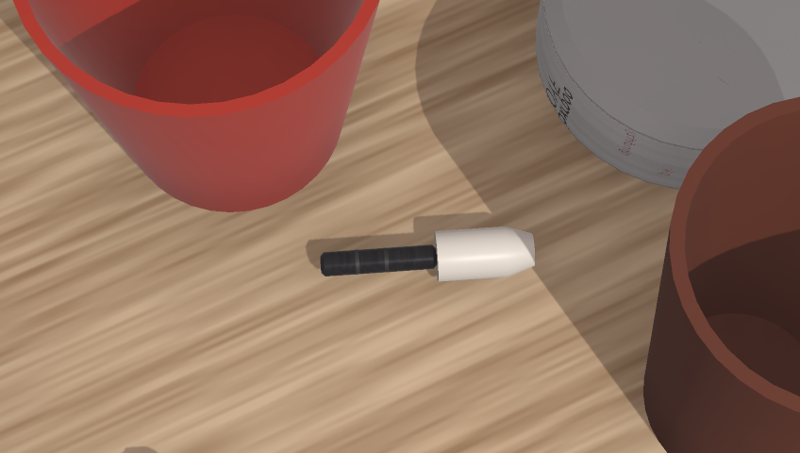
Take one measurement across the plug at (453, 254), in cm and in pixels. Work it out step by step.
Actual span ~ 5.5 cm
Endpoints: (321, 264), (534, 249)
Span in pixels = sqrt((534 - 321)**2 + (264 - 249)**2) = 214 px
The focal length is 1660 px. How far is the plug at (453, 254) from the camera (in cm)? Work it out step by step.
Depth = focal length * actual span / span in pixels = 1660 * 5.5 / 214 = 42.7 cm
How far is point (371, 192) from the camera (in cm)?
44.3
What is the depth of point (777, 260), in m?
0.40
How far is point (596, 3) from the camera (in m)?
0.42
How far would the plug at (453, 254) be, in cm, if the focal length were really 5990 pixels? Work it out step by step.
Depth = focal length * actual span / span in pixels = 5990 * 5.5 / 214 = 153.9 cm
